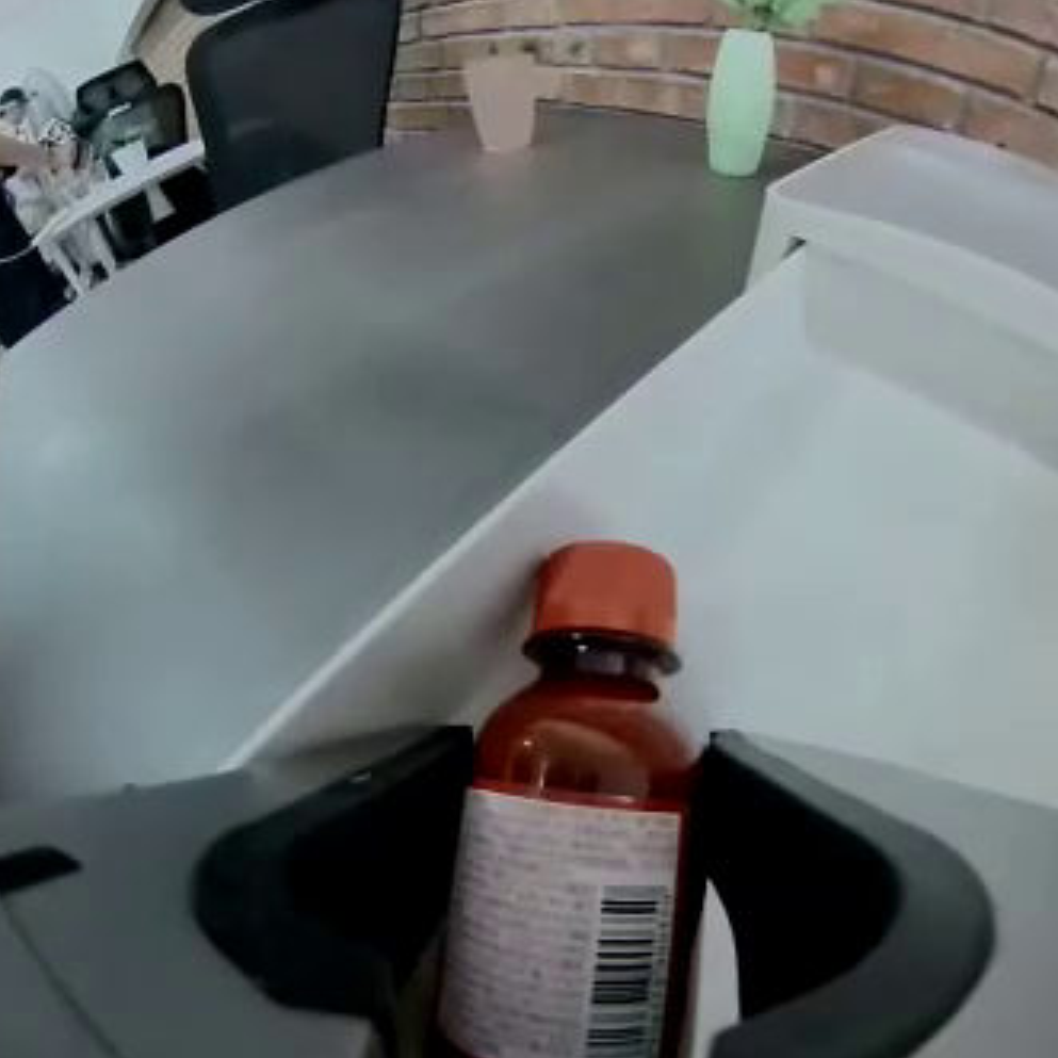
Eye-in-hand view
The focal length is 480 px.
<question>How wide is the red cap at <589, 583>, so I know how far to open the claw?</question>
<answer>Something like 1.7 centimetres.</answer>
<question>Need to know how long the red cap at <589, 583> is before moving on.</question>
<answer>Roughly 2.6 centimetres at its longest.</answer>
<question>For this image, determine the depth of the red cap at <589, 583>.</question>
<answer>8.7 centimetres or so.</answer>
